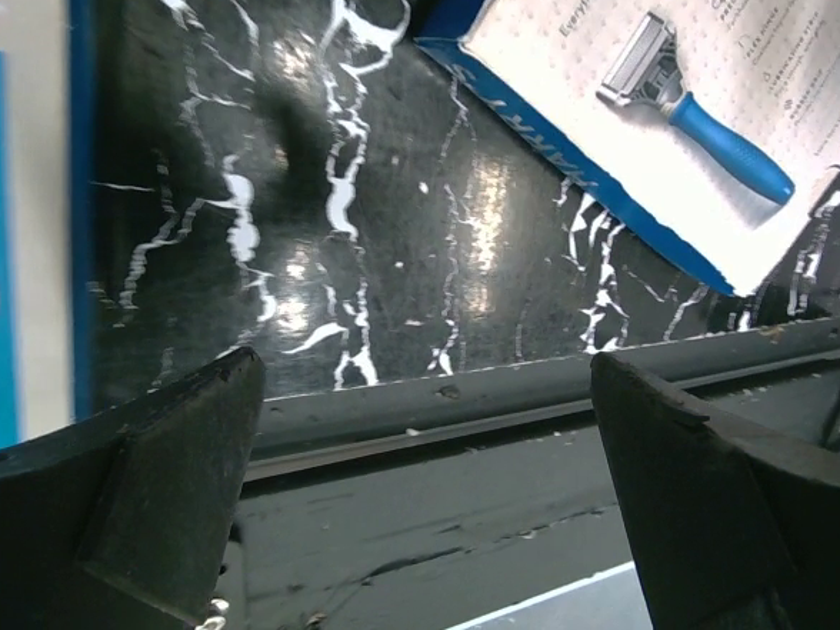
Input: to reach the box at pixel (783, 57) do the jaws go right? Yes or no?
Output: yes
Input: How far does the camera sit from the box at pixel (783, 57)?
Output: 20.2 cm
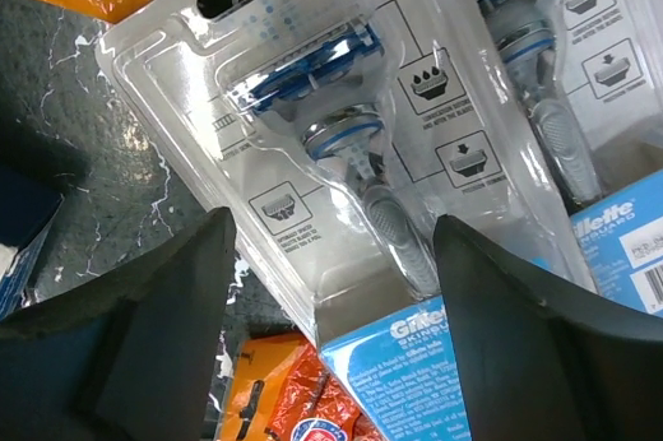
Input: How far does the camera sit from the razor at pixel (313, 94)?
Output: 14.1 cm
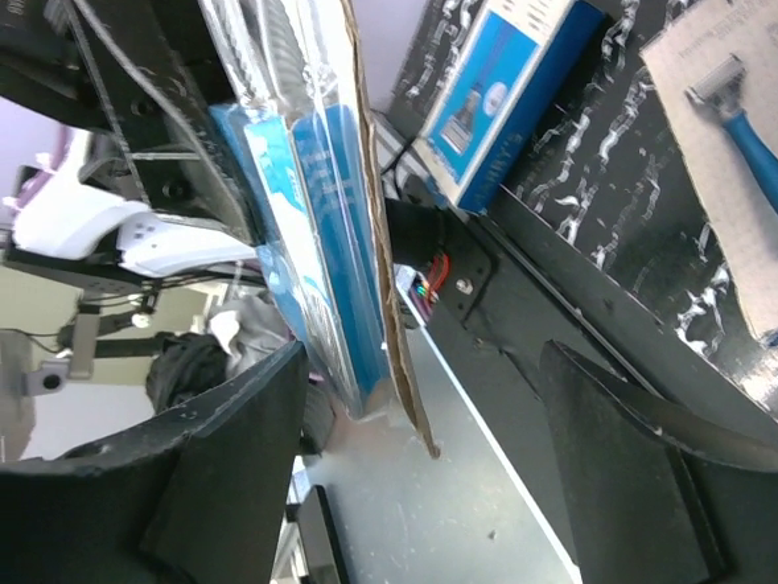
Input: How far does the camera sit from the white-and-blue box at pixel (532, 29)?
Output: 40.5 cm
